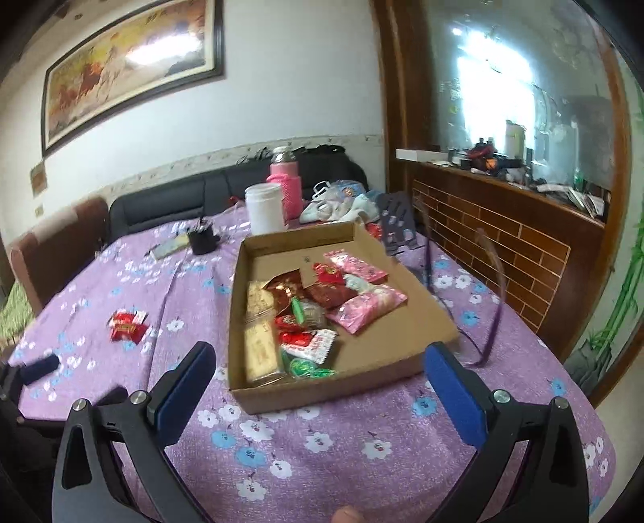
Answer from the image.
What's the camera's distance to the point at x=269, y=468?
0.14 meters

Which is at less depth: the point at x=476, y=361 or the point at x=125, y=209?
the point at x=476, y=361

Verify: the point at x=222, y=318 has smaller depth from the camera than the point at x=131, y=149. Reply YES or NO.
YES

